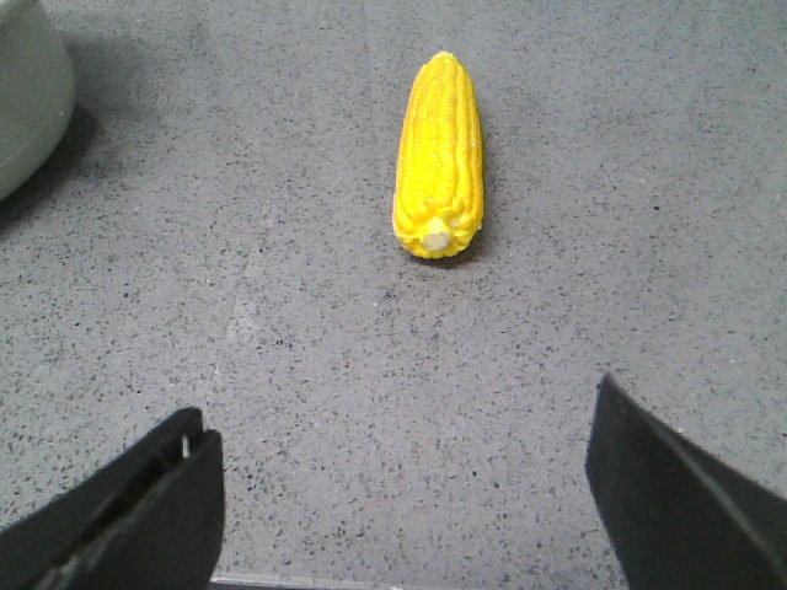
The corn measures 5 centimeters across.
